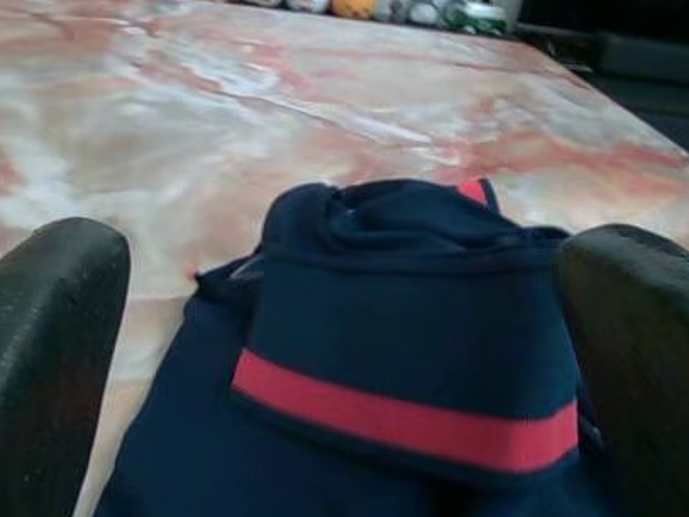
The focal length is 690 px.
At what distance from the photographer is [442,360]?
8.13 inches

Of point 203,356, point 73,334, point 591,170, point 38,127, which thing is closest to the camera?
point 73,334

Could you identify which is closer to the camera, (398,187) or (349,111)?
(398,187)

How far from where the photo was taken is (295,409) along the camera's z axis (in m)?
0.217

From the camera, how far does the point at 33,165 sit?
38.9cm

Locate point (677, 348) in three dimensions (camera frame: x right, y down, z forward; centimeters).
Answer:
(3.5, 0.9, 7.5)

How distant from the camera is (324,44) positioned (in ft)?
2.365

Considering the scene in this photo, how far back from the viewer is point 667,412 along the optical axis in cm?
7.8

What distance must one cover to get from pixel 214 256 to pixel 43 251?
262 millimetres

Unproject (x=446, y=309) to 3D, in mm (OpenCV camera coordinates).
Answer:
(30, 15, 213)

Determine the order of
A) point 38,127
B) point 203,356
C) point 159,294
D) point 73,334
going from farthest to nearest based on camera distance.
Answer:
point 38,127, point 159,294, point 203,356, point 73,334

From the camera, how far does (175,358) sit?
0.256 metres

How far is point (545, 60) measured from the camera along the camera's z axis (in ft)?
2.735

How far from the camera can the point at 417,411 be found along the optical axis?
20.3 cm

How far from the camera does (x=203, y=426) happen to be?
0.747 feet

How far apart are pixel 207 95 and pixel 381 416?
389 mm

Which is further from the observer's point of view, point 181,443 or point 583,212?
point 583,212

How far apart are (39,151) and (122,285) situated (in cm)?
34.8

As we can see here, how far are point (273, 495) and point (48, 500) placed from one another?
0.139 m

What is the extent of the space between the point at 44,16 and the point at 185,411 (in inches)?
21.78

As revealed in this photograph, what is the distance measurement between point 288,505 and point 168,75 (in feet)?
1.433

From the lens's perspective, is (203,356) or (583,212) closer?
(203,356)

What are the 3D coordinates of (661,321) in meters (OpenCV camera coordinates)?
(0.035, 0.007, 0.079)
